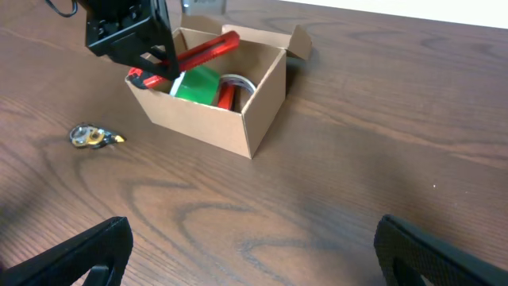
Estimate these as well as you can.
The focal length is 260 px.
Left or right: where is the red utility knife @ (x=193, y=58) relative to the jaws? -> Left.
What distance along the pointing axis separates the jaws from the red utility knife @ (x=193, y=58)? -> 9.6 inches.
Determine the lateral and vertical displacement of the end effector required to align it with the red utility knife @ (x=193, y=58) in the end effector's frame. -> Left 2.8 inches, then up 1.4 inches.
